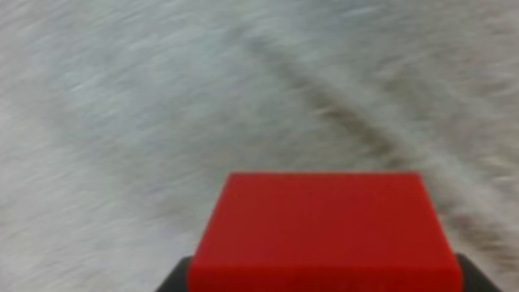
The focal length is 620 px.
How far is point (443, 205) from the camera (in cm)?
25.1
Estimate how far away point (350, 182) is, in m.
0.121
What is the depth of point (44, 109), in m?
0.242
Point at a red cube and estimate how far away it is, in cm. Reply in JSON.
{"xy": [325, 257], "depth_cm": 9.3}
